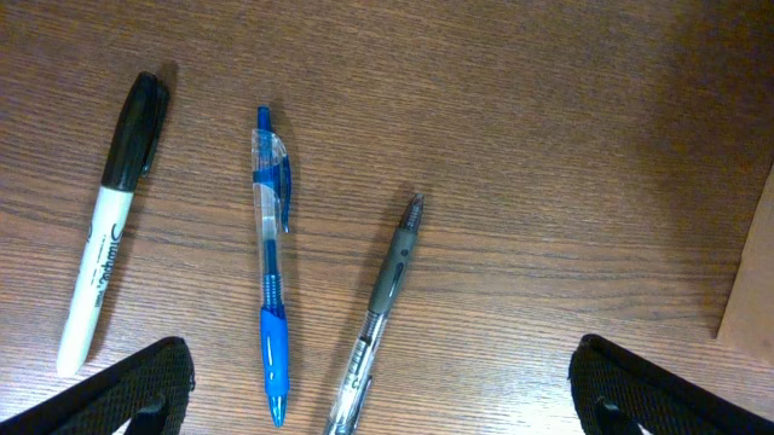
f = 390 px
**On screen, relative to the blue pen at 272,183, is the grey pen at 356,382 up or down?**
down

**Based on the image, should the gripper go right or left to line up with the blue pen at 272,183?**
left

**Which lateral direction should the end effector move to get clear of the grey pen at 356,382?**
right

